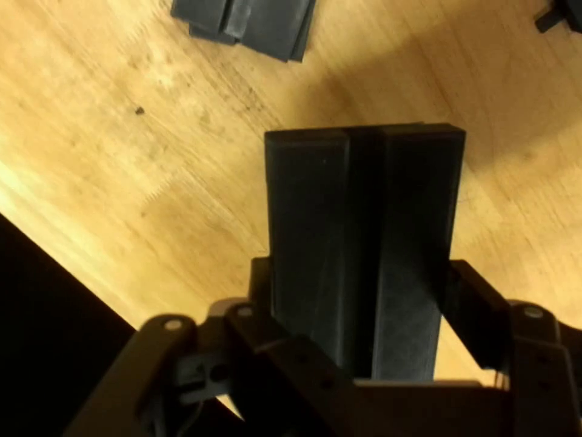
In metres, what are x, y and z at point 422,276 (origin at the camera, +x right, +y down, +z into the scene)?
(0.047, 0.021, 0.163)

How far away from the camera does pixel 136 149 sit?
305 millimetres

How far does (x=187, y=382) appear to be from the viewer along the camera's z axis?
112mm

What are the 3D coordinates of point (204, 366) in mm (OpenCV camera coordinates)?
(-22, 38, 112)

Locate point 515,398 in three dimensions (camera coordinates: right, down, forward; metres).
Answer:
(0.041, 0.033, 0.083)

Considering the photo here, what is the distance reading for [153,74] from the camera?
0.913ft

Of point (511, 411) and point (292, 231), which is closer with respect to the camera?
point (511, 411)

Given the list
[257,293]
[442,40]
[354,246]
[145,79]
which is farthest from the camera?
[145,79]

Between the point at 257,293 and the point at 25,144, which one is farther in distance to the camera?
the point at 25,144

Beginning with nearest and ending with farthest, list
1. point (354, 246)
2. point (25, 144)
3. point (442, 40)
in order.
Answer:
point (354, 246) → point (442, 40) → point (25, 144)

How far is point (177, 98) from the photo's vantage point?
285 mm

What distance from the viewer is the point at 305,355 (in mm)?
96

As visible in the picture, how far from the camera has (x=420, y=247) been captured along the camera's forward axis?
0.520ft

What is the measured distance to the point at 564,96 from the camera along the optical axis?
0.878 feet

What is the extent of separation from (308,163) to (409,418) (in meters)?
0.082

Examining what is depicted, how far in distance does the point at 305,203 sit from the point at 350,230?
2.0 centimetres

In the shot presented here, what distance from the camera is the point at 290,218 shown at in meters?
0.150

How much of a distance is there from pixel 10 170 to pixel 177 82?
14.9 centimetres

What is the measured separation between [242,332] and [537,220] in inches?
10.58

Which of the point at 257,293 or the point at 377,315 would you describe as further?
the point at 377,315

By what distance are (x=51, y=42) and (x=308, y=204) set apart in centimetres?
22.4

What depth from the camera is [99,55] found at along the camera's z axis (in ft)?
0.902

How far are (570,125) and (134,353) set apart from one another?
0.929ft
